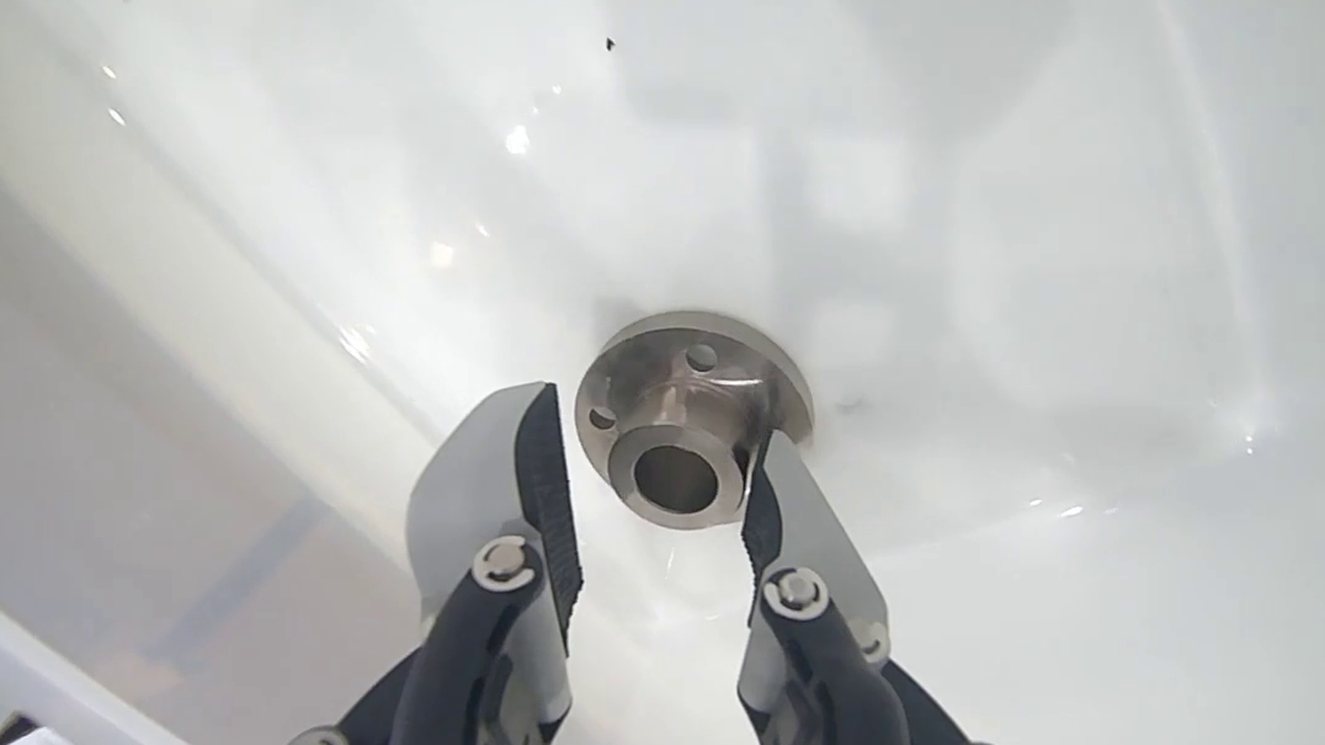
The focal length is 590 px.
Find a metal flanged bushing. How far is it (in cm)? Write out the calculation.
Position in the image: (679, 402)
Edges: (618, 495), (756, 332)
Apparent size = sqrt((756 - 618)**2 + (495 - 332)**2) = 214 px
Real size ~ 4.8 cm
Distance = focal length * real size / apparent size = 590 * 4.8 / 214 = 13.2 cm
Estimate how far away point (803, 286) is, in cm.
11.8
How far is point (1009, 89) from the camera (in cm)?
9.0
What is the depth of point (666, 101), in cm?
10.4
